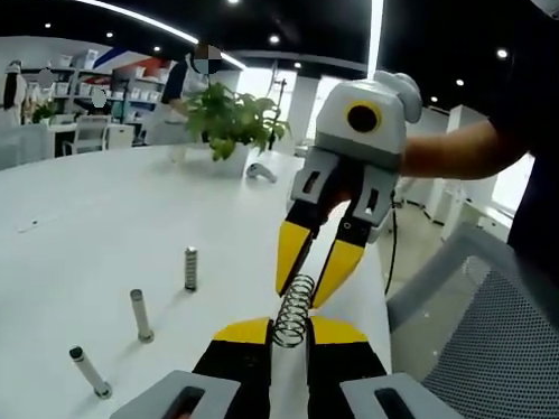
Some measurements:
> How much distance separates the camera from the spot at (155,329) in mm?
190 millimeters
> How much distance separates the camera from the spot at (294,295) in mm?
138 millimeters
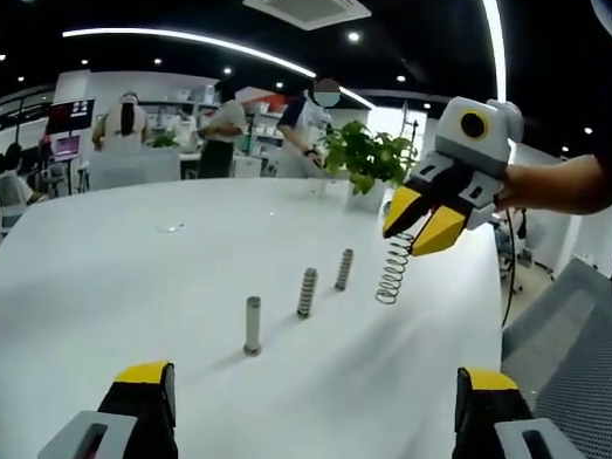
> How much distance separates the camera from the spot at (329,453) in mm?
113 millimeters
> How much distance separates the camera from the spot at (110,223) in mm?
443 millimeters
